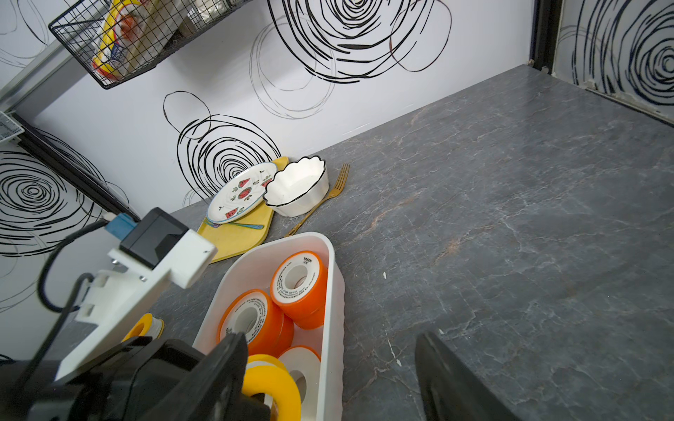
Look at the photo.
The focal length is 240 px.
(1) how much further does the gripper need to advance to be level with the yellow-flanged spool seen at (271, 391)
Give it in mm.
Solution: 28 mm
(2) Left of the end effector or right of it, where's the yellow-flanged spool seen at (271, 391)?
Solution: Left
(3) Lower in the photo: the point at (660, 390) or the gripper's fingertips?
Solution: The point at (660, 390)
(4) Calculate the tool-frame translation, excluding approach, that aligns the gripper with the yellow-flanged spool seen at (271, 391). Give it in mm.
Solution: Left by 41 mm / down by 86 mm
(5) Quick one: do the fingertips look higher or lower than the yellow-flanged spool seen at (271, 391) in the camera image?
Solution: Higher
